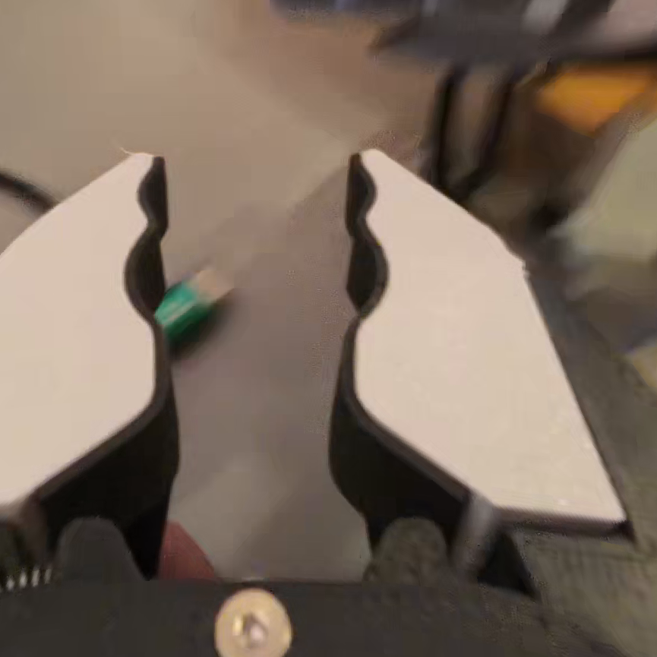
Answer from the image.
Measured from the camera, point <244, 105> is 29.5 centimeters away.
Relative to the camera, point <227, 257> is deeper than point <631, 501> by 18.6 centimeters.
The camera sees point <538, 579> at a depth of 6.5 centimeters.
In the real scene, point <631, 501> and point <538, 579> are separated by 1.4 centimeters, point to point.
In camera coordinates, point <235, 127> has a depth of 28.7 centimeters.
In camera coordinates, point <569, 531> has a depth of 6.9 centimeters.
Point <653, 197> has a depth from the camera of 35.3 centimeters.
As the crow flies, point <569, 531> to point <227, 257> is 20.7 centimeters.
